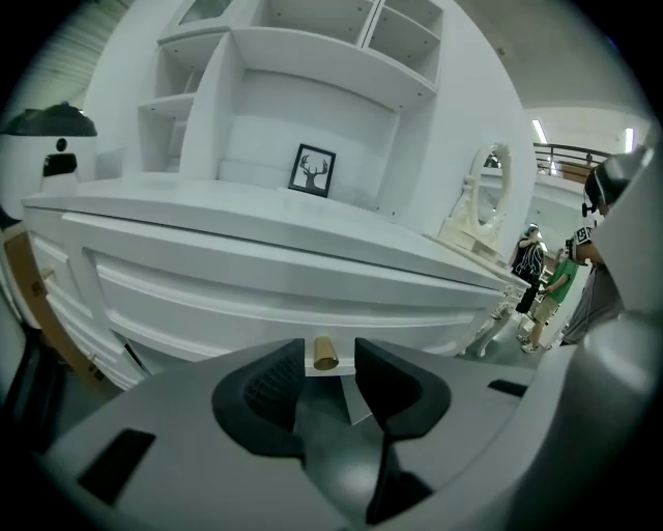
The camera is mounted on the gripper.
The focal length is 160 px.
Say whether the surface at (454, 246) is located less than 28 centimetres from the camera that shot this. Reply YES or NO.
NO
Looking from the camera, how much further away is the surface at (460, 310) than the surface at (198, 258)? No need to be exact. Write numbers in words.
nine centimetres
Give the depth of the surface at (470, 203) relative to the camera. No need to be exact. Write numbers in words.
seventy-eight centimetres
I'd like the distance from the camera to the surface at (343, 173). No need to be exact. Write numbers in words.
sixty-three centimetres
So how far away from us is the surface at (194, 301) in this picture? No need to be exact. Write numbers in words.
ten centimetres
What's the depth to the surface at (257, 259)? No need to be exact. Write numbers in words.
nine centimetres
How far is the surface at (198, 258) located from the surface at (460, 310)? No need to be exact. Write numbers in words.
twenty-eight centimetres
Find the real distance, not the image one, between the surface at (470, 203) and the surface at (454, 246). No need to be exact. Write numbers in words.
forty-two centimetres
